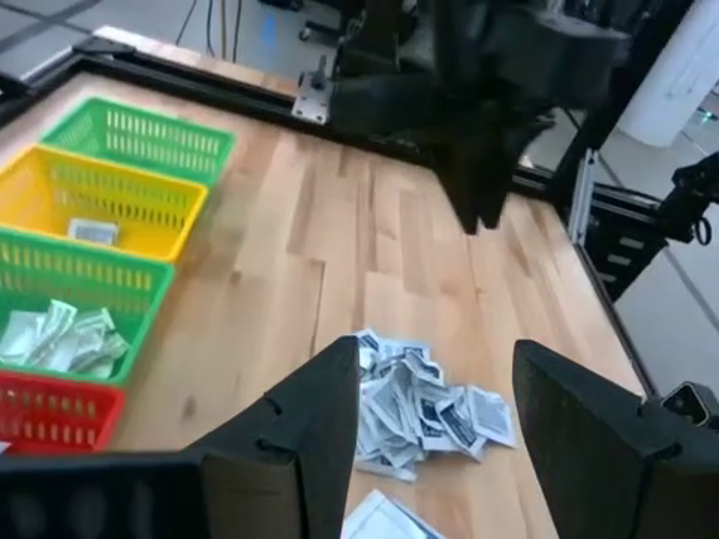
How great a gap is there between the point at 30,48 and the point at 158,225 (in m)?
2.411

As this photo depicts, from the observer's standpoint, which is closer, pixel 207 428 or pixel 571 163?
pixel 207 428

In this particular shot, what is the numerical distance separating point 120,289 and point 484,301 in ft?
1.112

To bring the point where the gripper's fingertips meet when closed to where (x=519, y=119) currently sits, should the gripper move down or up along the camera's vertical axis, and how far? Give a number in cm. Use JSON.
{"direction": "up", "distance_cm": 10.2}

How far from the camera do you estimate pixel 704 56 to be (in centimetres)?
277.8

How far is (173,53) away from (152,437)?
0.664 m

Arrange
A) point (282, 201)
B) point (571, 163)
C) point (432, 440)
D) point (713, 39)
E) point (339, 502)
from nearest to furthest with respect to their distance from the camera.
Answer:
point (339, 502) → point (432, 440) → point (282, 201) → point (571, 163) → point (713, 39)

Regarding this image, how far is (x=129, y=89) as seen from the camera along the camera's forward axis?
2.234 ft

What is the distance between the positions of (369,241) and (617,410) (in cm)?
48.9

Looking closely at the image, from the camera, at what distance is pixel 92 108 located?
0.527m

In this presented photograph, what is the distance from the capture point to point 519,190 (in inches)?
28.94

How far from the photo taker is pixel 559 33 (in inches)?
9.25

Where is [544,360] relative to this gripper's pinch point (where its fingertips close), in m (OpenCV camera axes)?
(0.017, -0.003, -0.018)

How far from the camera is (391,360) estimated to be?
37.8cm

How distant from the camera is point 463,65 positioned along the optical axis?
24.1 cm

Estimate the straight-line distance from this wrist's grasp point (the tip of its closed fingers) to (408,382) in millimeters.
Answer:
247

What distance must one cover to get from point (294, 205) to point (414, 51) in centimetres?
35.8

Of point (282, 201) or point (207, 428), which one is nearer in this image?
point (207, 428)

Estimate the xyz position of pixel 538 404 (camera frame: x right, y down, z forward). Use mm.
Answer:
(33, 25, 88)

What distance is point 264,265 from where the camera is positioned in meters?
0.484

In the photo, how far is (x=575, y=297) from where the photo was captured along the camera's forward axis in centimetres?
55.3

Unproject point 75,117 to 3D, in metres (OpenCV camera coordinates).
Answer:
(-0.282, -0.152, 0.505)

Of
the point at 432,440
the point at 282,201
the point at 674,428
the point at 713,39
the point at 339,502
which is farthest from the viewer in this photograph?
the point at 713,39

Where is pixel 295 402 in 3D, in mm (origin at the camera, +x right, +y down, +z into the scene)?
(-9, 20, 74)

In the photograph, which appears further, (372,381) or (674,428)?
(372,381)

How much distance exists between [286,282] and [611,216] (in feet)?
1.783

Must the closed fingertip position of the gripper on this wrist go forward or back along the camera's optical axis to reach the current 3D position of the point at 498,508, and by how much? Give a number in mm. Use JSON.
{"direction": "forward", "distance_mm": 205}
